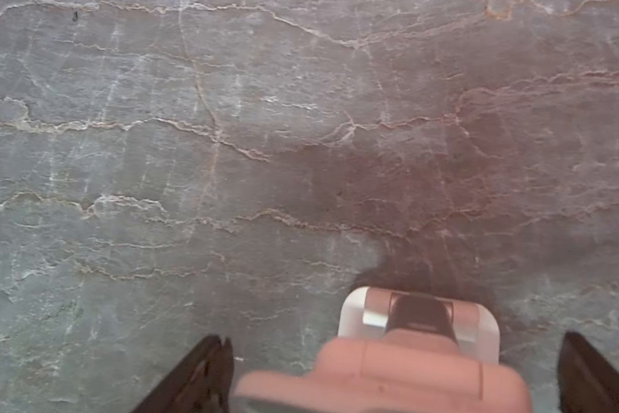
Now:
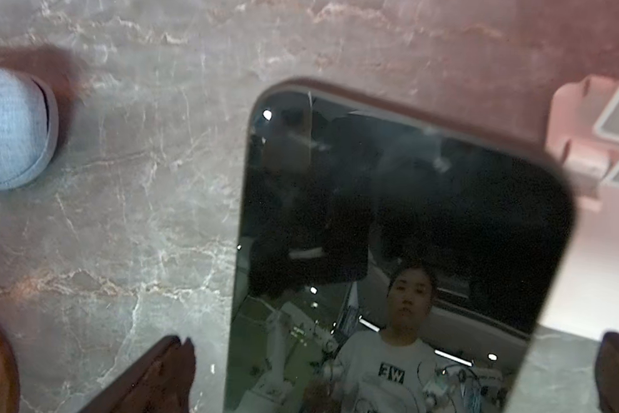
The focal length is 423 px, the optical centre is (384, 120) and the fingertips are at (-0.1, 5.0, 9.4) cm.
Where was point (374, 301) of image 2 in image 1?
out of view
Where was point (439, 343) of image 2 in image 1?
out of view
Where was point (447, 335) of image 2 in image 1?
out of view
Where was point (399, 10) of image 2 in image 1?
[181, 197]
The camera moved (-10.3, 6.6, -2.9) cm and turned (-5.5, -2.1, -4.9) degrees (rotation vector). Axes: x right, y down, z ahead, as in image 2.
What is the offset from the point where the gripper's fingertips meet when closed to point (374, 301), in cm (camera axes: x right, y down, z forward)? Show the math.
Match in image 1: out of view, so can't triangulate
Depth ~ 9.7 cm
Right of the camera ~ -0.2 cm
Down from the camera ~ 3.9 cm
Offset = (right, down, depth) - fingertips = (-0.2, 3.9, 9.7) - (-0.1, 5.0, 9.4) = (-0.1, -1.1, 0.3) cm
Between the fingers? maybe
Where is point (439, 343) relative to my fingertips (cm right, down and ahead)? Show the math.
Match in image 1: out of view, so can't triangulate
Depth ~ 9.6 cm
Right of the camera ~ 1.3 cm
Down from the camera ~ 4.7 cm
Offset = (right, down, depth) - fingertips = (1.3, 4.7, 9.6) - (-0.1, 5.0, 9.4) = (1.4, -0.3, 0.2) cm
Between the fingers? yes
